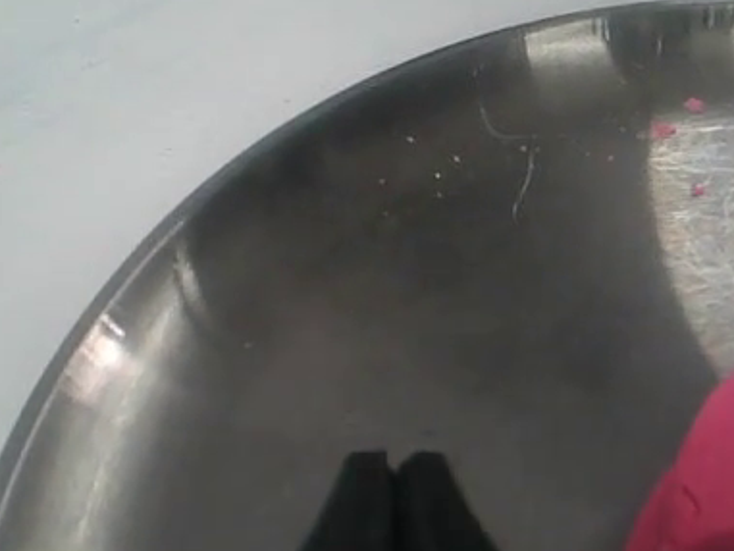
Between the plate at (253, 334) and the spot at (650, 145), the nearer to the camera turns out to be the plate at (253, 334).
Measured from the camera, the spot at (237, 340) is 178 millimeters away.
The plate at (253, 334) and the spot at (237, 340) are 3 millimeters apart.
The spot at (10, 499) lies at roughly 160 millimeters from the camera.
